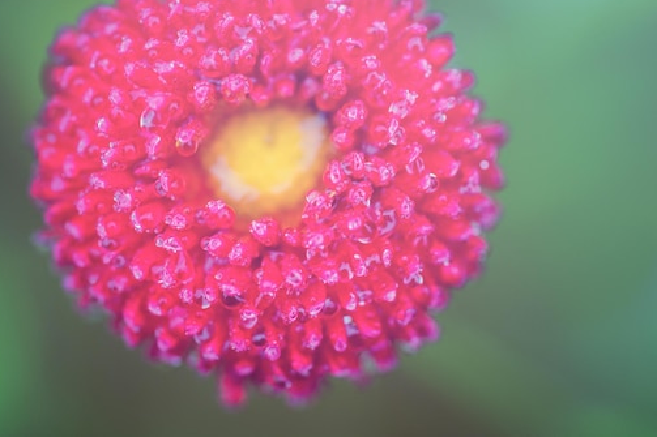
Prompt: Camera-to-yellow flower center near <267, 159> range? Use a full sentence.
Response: The distance from the camera to the yellow flower center near <267, 159> is 10 cm.

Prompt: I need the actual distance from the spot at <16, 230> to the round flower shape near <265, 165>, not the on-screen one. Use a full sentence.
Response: Going straight from the spot at <16, 230> to the round flower shape near <265, 165> covers 4 cm.

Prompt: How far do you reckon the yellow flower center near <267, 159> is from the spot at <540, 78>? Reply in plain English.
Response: Straight-line distance, the yellow flower center near <267, 159> to the spot at <540, 78>: 4 cm.

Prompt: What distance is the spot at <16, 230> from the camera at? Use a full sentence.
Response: Relative to the camera, the spot at <16, 230> sits at a depth of 13 cm.

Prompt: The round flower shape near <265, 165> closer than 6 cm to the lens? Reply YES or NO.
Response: NO

